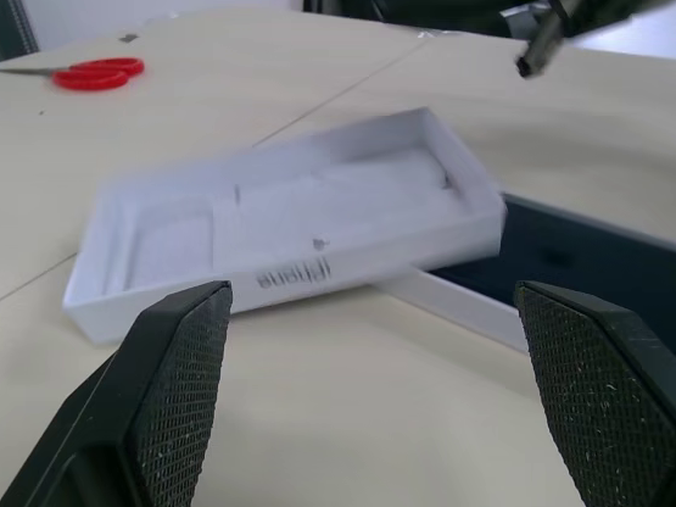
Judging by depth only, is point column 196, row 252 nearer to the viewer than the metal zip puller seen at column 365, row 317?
Not found

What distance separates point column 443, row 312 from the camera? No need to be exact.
22 centimeters

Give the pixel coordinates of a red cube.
Not in the image

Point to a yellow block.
Yellow block not found

